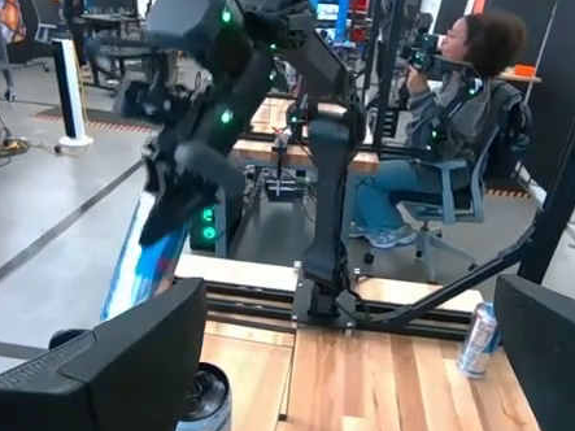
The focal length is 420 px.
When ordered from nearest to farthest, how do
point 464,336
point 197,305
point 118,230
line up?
point 197,305, point 464,336, point 118,230

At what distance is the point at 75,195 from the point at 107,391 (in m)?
3.516

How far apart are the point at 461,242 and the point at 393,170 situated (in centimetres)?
99.8

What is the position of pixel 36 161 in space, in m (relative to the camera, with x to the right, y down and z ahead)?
(-2.140, -0.459, 3.708)

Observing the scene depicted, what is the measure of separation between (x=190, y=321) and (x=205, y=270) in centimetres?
89.0

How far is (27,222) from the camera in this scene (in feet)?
9.281

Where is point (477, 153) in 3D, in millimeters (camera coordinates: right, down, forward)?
(964, -313, 2091)

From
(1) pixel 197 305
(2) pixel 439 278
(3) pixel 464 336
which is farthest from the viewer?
(2) pixel 439 278

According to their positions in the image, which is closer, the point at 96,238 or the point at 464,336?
the point at 464,336

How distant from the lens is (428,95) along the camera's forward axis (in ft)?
6.295

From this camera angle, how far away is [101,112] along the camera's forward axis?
505.1cm

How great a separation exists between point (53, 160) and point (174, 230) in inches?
153.74

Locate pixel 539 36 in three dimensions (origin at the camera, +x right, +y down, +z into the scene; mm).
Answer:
(2284, -1620, 3700)

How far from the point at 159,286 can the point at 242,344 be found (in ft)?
0.700

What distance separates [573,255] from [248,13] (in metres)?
3.348

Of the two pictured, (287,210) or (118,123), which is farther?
(118,123)

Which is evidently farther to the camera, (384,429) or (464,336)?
(464,336)

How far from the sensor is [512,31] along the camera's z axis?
1755 mm

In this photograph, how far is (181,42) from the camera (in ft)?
1.107

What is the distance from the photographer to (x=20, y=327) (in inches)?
77.62

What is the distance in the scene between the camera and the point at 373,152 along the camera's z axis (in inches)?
74.32

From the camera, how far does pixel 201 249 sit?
2.538 metres

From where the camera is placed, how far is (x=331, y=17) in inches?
126.82
